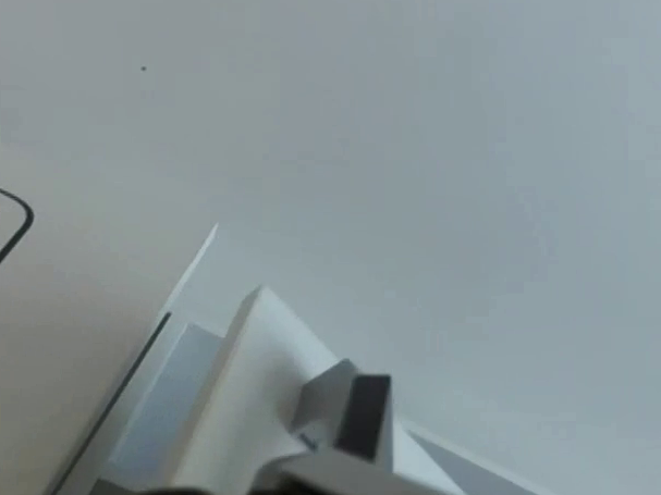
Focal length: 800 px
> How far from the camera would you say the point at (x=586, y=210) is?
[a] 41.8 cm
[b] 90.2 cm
[a]
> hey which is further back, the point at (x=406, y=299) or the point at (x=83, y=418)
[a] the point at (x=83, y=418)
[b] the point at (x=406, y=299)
[b]
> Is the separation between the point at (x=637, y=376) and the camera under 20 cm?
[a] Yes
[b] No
[b]
